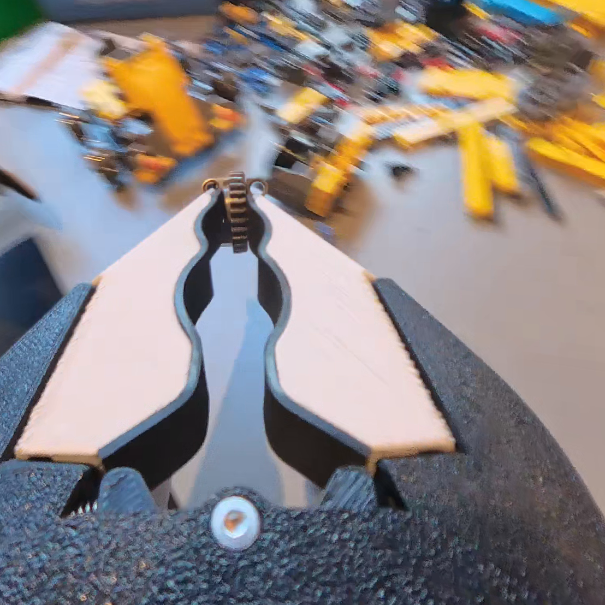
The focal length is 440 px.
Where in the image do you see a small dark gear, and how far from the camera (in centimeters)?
(237, 217), 13.7 centimeters

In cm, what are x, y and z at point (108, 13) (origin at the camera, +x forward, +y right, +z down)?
(50.2, -25.4, -38.3)

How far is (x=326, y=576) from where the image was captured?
0.173 feet

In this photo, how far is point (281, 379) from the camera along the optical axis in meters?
0.077

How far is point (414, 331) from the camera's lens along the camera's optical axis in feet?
0.294

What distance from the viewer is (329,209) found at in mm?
262

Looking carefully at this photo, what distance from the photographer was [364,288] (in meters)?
0.098

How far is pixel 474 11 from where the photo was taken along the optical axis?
343mm

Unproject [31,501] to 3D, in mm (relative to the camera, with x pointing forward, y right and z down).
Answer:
(57, -35, 25)

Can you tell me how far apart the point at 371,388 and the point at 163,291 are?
0.045 metres

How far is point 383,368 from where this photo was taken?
3.21 inches

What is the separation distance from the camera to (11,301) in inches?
15.64
